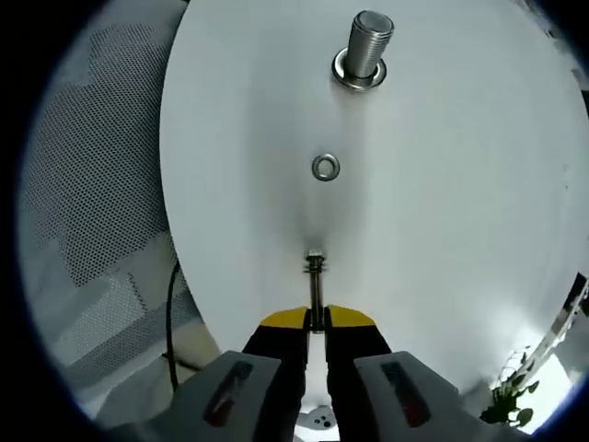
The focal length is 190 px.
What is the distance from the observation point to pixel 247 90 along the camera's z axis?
12.0 centimetres

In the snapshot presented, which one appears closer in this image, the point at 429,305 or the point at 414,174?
the point at 414,174

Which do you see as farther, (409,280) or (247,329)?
(247,329)

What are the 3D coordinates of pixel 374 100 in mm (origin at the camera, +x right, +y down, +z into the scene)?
(47, -87, 115)

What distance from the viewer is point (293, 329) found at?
7.9 cm

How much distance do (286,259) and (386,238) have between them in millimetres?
81

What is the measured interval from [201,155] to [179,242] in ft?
0.293

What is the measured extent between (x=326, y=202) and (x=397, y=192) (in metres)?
0.054

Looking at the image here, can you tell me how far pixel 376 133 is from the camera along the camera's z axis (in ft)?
0.401

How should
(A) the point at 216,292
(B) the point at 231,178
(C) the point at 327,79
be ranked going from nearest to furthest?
(C) the point at 327,79 → (B) the point at 231,178 → (A) the point at 216,292

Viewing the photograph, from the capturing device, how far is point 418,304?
16.0 cm

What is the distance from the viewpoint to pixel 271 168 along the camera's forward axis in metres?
0.136

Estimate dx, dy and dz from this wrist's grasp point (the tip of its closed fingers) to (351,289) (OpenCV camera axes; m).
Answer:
(0.026, 0.003, 0.031)

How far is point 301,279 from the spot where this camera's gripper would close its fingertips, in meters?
0.037

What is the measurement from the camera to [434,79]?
0.102m

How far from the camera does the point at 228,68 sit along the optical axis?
115 mm

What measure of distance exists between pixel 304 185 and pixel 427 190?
9.5 cm

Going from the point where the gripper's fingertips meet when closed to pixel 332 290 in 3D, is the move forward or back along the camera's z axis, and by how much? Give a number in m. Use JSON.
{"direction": "forward", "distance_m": 0.033}

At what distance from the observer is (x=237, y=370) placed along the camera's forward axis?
1.94 inches

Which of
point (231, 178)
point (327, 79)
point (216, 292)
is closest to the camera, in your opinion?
point (327, 79)

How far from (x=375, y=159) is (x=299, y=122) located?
0.195 feet

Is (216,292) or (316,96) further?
(216,292)

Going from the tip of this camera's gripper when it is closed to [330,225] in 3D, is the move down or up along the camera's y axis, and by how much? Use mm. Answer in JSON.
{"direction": "up", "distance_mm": 53}

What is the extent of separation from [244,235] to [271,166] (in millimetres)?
60

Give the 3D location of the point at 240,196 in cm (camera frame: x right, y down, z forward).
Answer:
(-5.3, -2.0, 14.4)

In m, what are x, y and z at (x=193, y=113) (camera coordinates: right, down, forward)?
(-0.099, -0.094, 0.128)

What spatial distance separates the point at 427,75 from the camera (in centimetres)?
10.1
